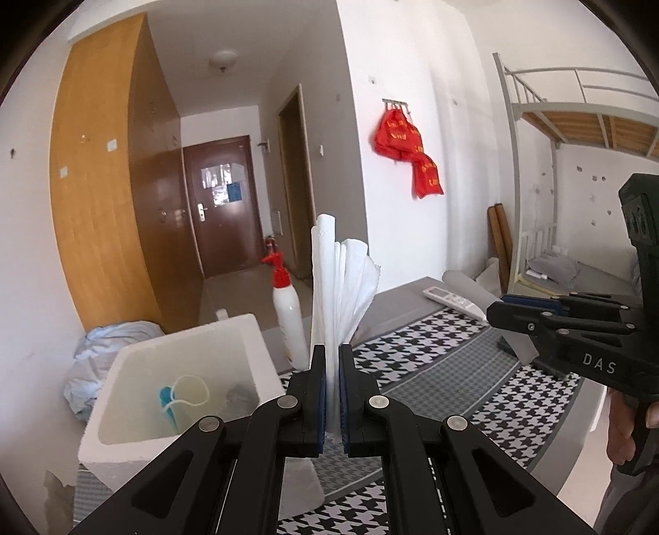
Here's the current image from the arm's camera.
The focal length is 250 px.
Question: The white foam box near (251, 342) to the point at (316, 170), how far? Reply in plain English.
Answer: Just about 1.91 m.

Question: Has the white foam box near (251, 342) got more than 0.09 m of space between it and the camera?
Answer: Yes

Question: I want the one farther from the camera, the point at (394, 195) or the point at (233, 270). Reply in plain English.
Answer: The point at (233, 270), it's more distant.

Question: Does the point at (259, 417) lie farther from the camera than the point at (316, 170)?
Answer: No

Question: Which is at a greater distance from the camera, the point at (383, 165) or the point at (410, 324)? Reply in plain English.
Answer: The point at (383, 165) is more distant.

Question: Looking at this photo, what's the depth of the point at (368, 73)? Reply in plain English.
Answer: It's about 1.12 m away.

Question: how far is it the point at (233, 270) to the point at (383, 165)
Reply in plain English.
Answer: ~2.99 m

